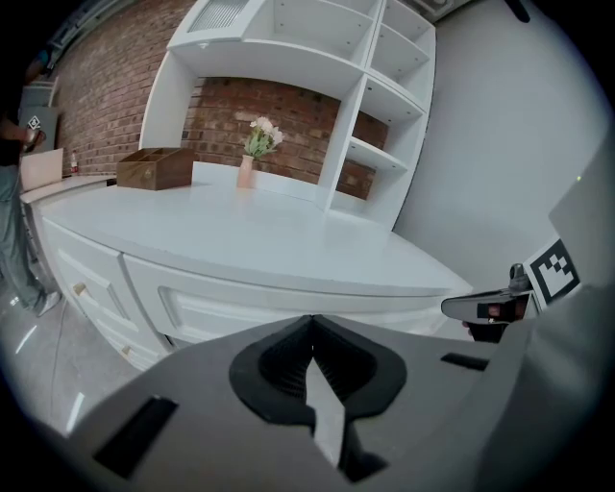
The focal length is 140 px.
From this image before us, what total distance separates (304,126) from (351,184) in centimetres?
38.3

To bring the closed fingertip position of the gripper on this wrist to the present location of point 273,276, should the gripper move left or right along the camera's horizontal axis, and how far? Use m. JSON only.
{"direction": "left", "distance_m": 0.039}

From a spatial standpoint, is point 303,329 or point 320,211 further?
point 320,211

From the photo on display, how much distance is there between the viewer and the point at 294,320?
9.7 centimetres

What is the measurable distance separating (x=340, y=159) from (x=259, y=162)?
1.396 ft

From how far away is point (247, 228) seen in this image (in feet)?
0.640

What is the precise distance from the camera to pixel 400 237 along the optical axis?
465 mm

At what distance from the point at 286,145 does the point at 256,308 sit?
2.372 feet

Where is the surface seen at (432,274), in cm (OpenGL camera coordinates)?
(23.9, -5.8, -22.6)

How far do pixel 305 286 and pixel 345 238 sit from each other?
16.3 centimetres

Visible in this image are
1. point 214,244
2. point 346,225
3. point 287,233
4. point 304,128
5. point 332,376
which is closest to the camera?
point 332,376

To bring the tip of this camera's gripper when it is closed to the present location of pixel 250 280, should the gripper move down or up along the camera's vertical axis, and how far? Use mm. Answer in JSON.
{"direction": "up", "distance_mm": 22}

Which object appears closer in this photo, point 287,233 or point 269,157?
point 287,233

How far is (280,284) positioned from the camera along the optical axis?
126 mm

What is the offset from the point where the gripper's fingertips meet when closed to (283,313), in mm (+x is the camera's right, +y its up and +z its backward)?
(-34, -20, -34)

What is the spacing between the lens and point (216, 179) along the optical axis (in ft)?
1.812

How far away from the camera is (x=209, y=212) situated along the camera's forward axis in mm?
211

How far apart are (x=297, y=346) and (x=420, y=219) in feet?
3.061

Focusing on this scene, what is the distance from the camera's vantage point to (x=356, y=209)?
71.7 cm

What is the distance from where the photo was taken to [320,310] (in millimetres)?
148

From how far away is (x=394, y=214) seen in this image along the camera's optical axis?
0.514 metres

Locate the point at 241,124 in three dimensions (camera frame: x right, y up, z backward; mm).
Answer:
(-316, 568, -536)

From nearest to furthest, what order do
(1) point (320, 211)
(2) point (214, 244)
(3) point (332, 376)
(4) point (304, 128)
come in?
(3) point (332, 376)
(2) point (214, 244)
(1) point (320, 211)
(4) point (304, 128)

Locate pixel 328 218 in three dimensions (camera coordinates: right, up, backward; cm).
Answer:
(5.4, 7.0, -39.2)

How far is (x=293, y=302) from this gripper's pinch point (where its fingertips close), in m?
0.035

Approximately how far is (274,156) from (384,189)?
53.5cm

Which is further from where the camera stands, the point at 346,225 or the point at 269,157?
the point at 269,157
